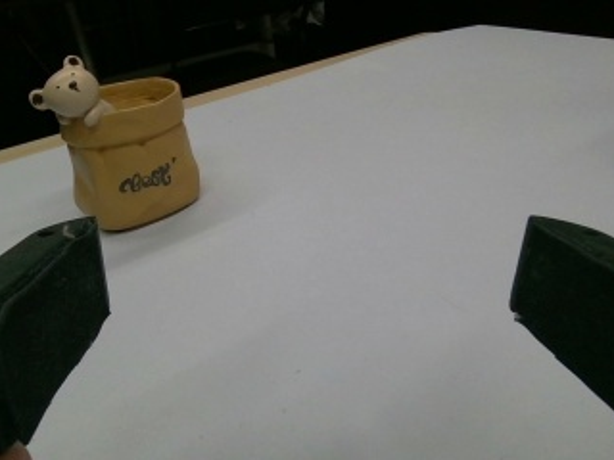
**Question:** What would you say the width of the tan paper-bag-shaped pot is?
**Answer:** about 0.072 meters

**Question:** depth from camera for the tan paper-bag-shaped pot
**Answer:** about 0.251 meters

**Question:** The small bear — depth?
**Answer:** about 0.216 meters

